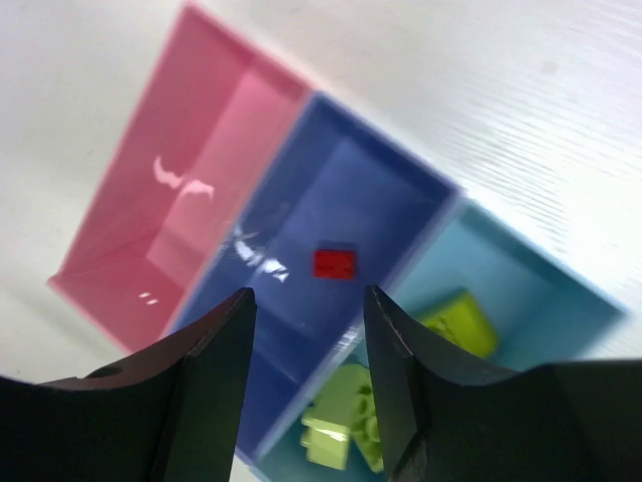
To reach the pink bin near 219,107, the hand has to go left.
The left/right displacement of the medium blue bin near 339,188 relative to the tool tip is 0.016 m to the right.
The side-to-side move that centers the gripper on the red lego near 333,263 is 0.012 m to the right.
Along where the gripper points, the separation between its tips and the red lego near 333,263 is 0.061 m.
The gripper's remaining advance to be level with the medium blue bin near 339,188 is 0.096 m.
